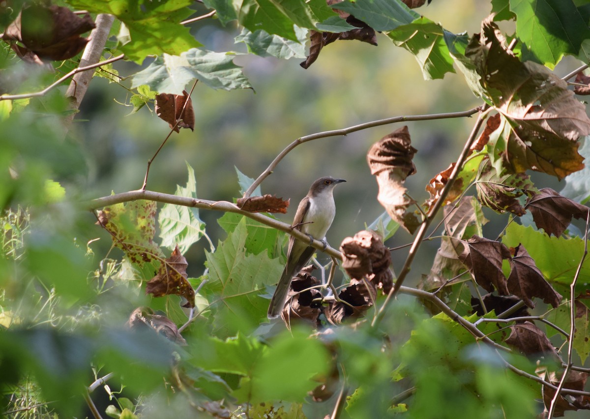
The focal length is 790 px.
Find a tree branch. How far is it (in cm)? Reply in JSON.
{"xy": [206, 205], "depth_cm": 147.2}
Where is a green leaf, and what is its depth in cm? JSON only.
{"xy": [191, 70], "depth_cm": 150.7}
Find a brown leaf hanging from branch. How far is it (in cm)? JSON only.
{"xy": [394, 174], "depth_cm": 135.8}
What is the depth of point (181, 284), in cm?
158.4
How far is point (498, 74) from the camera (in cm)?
131.2
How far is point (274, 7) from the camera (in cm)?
132.9
